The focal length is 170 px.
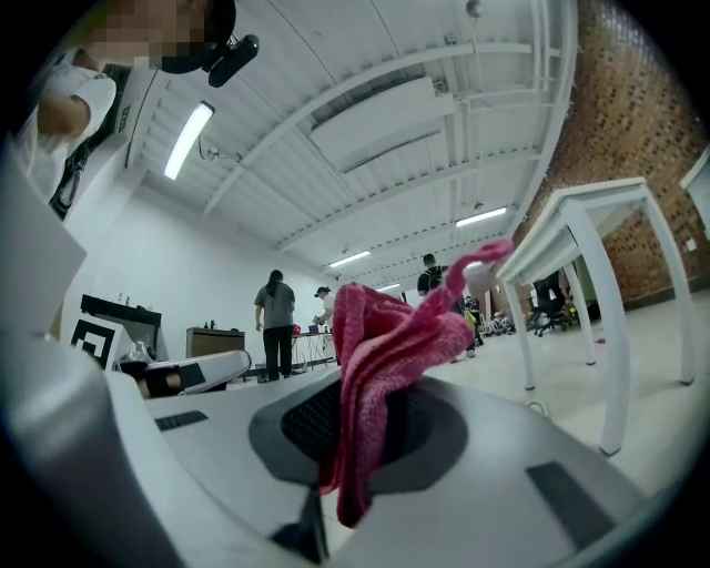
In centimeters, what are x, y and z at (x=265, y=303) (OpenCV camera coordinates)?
(-120.2, 23.4, 197.6)

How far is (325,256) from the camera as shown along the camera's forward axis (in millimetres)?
4677

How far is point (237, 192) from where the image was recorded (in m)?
2.218

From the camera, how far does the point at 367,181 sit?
253.4 centimetres

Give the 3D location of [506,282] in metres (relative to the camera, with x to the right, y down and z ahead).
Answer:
(0.937, -0.018, 0.871)

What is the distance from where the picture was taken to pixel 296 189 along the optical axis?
248.0 cm

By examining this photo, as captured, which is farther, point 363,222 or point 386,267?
point 386,267

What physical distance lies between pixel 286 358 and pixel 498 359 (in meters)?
2.545

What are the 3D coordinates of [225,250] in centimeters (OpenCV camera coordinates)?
(-254.1, -66.4, 265.8)

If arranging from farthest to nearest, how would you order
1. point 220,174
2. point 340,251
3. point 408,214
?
point 340,251, point 408,214, point 220,174

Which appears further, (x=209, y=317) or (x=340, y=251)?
(x=340, y=251)

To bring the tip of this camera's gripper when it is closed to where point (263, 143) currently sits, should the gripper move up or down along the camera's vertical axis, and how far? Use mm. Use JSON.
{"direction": "up", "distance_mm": 1778}

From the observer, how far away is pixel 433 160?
2.172m

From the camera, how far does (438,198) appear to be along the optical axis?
9.703ft

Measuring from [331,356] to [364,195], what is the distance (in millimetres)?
4055

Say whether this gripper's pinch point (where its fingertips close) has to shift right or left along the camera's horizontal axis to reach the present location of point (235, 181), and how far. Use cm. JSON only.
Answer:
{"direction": "left", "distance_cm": 192.6}

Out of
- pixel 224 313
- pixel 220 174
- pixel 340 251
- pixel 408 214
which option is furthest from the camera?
pixel 340 251

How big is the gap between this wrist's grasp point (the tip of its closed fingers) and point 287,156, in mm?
2766

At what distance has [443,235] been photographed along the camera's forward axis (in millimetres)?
4255

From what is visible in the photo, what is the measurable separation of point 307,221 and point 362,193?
1255 mm

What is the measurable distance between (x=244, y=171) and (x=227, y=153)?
14.77 inches

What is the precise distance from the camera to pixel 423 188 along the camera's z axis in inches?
99.81

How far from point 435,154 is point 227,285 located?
13.602ft

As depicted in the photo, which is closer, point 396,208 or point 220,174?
point 220,174

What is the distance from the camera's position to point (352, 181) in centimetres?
250.3

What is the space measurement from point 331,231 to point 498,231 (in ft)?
16.132

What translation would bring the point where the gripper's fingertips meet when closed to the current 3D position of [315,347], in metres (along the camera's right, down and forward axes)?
(-1.126, 1.562, 3.987)
